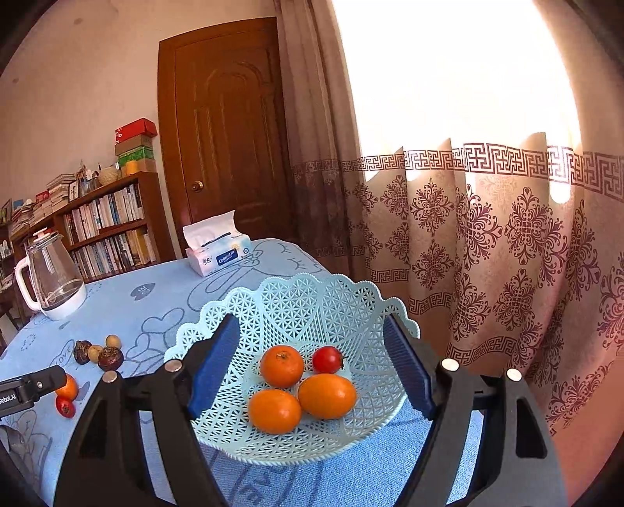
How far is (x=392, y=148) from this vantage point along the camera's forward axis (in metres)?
0.686

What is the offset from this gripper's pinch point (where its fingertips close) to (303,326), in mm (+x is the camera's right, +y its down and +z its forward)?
(-8, 44, 136)

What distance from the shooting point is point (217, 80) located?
111.6 cm

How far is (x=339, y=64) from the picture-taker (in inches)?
32.04

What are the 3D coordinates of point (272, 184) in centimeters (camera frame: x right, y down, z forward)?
(-22.8, -43.5, 141.0)

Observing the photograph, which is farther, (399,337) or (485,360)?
(485,360)

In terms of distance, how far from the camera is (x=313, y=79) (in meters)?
0.885

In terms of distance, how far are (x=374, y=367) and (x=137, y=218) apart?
142.4cm

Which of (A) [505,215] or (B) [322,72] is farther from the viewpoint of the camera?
(B) [322,72]

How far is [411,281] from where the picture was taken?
0.615 m

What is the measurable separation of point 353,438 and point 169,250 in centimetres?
149.1

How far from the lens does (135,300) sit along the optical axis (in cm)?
37.5

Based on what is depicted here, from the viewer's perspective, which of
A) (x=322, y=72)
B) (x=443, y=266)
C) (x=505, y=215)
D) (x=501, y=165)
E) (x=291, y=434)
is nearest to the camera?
(x=291, y=434)

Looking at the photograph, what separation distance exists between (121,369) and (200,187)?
4.288 feet

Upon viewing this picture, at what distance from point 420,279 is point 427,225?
0.486 ft

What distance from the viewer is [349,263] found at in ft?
3.837

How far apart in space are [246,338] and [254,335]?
11 mm

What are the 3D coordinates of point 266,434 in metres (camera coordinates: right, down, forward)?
(-0.032, 0.134, 0.141)

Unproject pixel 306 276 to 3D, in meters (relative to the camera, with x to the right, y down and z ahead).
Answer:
(-0.003, 0.024, 0.281)

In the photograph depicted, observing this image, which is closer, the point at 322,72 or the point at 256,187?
the point at 322,72

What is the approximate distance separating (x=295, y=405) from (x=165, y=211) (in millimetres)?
1499

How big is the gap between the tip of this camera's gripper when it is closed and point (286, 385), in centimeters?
9.3

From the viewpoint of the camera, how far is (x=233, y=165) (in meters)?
1.321

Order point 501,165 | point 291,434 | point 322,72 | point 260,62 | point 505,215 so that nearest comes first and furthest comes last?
point 291,434
point 501,165
point 505,215
point 322,72
point 260,62

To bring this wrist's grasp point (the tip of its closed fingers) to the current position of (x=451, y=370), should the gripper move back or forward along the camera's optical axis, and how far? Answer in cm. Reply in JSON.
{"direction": "back", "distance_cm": 6.4}

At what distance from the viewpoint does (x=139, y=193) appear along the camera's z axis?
3.516 ft

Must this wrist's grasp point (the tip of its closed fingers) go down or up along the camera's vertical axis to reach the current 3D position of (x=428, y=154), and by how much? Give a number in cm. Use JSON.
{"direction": "up", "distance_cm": 28.0}
